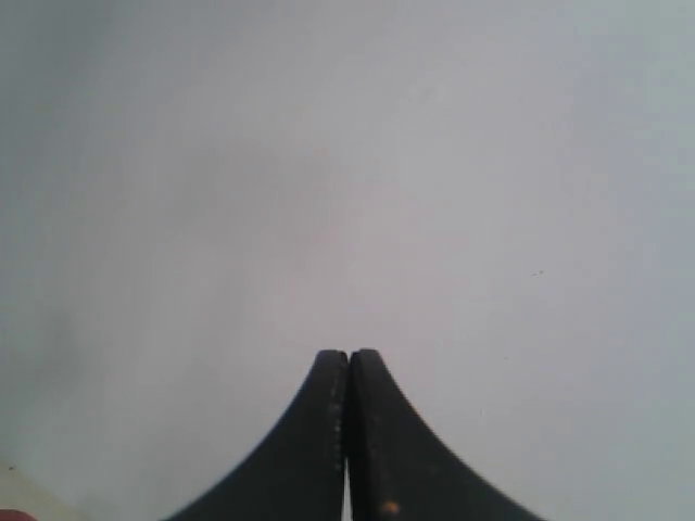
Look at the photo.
The picture puts point (257, 152) at a depth of 778 millimeters.
The picture puts point (366, 114) at a depth of 723 millimeters.
The picture puts point (16, 444) at a depth of 872 millimeters.
The picture puts point (585, 446) at a depth of 604 millimeters.
The picture puts point (220, 290) at a depth of 790 millimeters.
The picture puts point (313, 484) at a depth of 68 millimeters.
